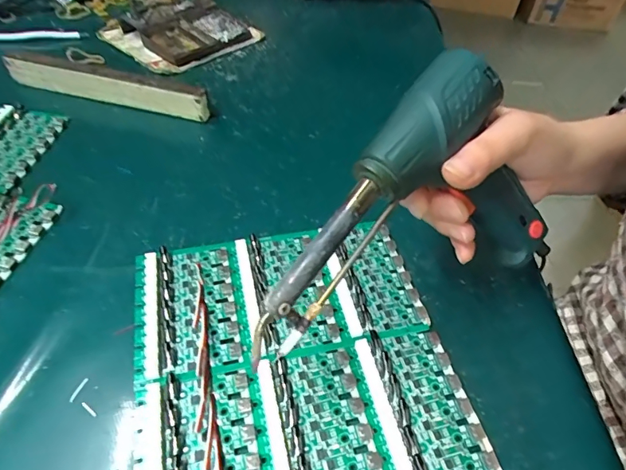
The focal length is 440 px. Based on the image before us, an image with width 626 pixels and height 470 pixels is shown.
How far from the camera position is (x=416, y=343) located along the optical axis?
285mm

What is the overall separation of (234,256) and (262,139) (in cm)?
15.6

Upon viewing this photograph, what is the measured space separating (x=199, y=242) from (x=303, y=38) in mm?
354

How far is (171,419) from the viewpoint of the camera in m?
0.248

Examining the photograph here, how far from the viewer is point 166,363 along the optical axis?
271mm

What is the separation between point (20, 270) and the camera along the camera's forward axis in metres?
0.323

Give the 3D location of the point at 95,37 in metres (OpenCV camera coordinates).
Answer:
(-0.249, -0.227, 0.552)

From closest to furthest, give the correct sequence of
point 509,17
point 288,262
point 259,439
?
point 259,439 → point 288,262 → point 509,17

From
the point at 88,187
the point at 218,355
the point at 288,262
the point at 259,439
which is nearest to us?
the point at 259,439

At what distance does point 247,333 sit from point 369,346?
80mm

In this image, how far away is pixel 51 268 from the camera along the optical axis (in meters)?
0.324

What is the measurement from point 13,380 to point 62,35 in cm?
43.5

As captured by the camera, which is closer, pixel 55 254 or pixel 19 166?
pixel 55 254

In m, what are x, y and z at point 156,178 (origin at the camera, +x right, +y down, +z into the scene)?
(-0.133, -0.048, 0.396)

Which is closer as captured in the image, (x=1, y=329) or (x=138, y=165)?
(x=1, y=329)

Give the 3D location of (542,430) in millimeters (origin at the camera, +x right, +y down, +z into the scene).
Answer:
(137, 116, 245)

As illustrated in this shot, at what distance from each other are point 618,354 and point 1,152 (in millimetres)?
492

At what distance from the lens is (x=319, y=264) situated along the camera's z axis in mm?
219

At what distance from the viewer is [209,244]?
1.122ft

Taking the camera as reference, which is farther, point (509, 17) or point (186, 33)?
point (509, 17)

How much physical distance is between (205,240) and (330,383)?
152mm

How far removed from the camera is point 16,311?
30.1cm

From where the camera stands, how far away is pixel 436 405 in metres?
0.256
